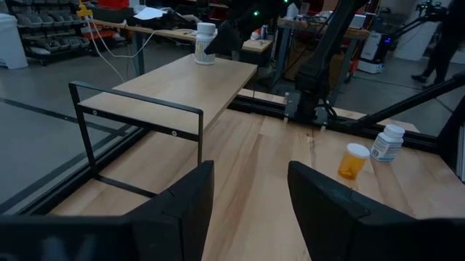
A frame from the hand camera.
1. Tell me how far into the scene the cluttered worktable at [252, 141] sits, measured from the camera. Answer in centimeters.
58.3 cm
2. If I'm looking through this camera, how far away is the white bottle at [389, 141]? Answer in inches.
21.2 in
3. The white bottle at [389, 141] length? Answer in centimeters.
8.9 cm
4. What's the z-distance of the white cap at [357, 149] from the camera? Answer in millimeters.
475 mm
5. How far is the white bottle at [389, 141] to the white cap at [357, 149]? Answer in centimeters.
12.5 cm
